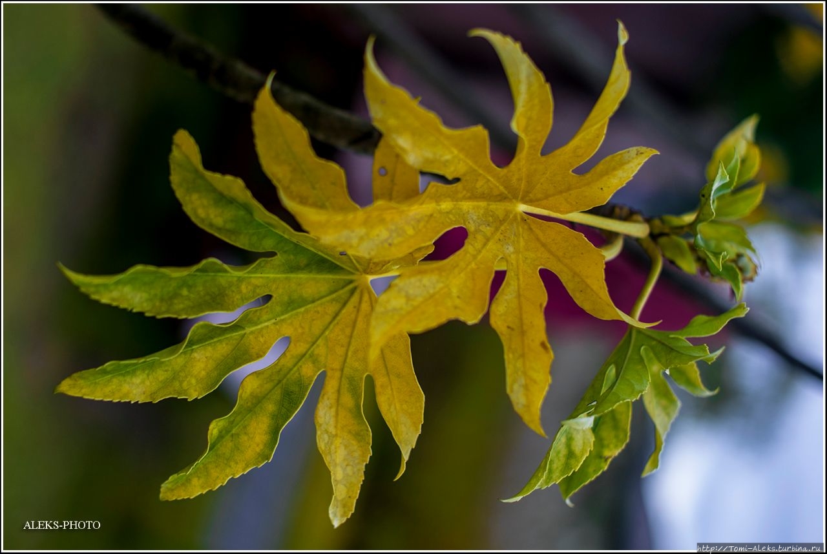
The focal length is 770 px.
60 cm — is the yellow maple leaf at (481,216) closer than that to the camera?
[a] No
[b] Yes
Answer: b
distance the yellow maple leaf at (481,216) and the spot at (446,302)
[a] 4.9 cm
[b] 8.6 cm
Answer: a
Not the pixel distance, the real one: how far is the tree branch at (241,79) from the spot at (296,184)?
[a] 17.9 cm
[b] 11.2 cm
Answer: b
